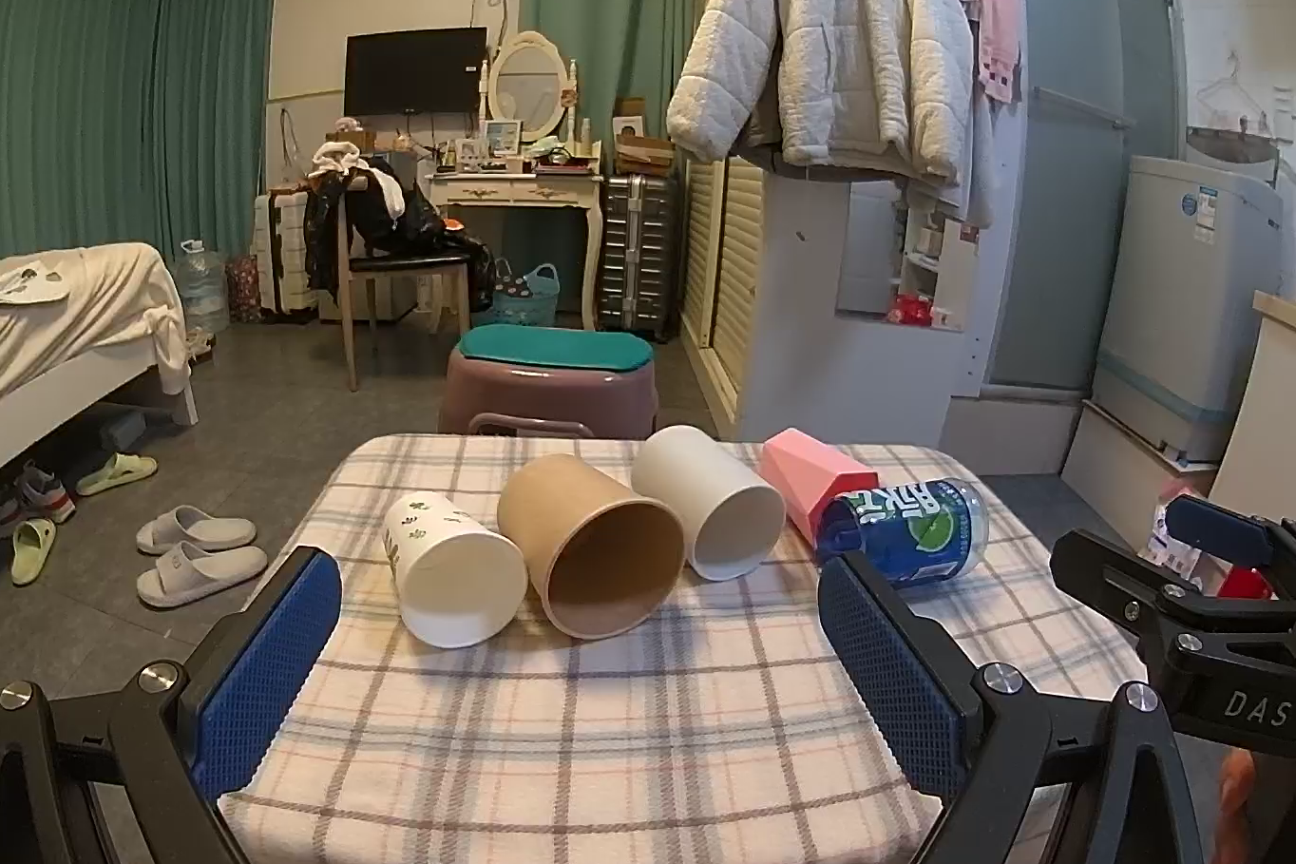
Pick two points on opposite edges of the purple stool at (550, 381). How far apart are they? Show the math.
Real span ≈ 31.8 cm
Edge pixels: (447, 378), (654, 384)
Span in pixels = √((654 − 447)² + (384 − 378)²) = 207 px
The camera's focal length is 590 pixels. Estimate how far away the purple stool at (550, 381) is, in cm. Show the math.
Depth = focal length × real span ÷ span in pixels = 590 × 31.8 ÷ 207 = 90.6 cm
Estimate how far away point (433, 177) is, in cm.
231.0
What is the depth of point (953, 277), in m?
1.32
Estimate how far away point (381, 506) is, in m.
0.42
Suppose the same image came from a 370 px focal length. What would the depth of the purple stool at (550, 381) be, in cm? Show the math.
Depth = focal length × real span ÷ span in pixels = 370 × 31.8 ÷ 207 = 56.8 cm
